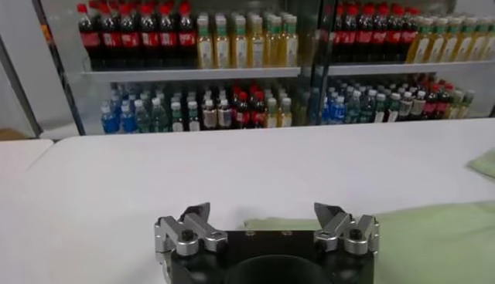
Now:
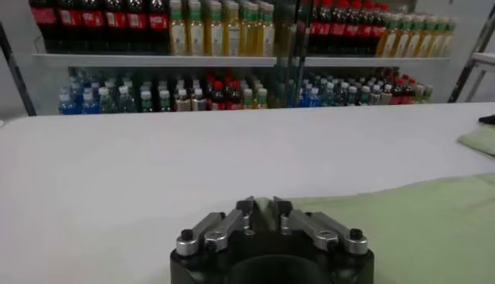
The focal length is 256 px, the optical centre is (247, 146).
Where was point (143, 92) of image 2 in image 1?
[173, 104]
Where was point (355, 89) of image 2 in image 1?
[383, 96]
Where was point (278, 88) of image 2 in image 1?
[302, 96]
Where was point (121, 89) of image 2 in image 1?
[153, 101]
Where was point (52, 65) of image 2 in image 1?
[96, 81]
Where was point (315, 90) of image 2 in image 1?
[341, 98]
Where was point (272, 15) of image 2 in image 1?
[295, 27]
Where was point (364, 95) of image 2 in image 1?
[394, 102]
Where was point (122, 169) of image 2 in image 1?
[139, 183]
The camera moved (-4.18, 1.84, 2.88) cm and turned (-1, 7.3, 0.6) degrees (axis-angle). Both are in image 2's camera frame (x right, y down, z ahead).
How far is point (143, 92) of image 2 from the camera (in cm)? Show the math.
Match in image 1: (173, 104)
Lens distortion: small
With the camera's turn undone = (173, 104) rotated by (1, -7.3, -0.6) degrees = (135, 98)
Parallax in x = 135 − 143 = -8 px, too small to triangulate
Depth by eye ≈ 102.7 cm
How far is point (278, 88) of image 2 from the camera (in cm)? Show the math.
Match in image 1: (302, 96)
Lens distortion: small
With the camera's turn undone = (302, 96) rotated by (1, -7.3, -0.6) degrees = (268, 92)
Parallax in x = 268 − 278 = -10 px
Pixels from centre = 268 − 247 = 21 px
Depth = (focal length × move right − pixels from centre × move ahead) / parallax = (256 × (-4.18) − 21 × 2.88) / (-10) = (-1070.08 − 60.48) / (-10) = -1130.56 / (-10) = 113.1 cm
